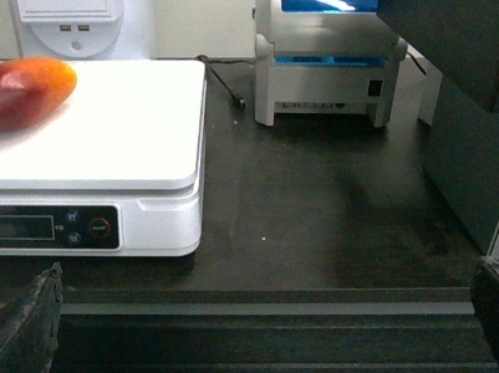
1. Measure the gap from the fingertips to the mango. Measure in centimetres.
37.5 cm
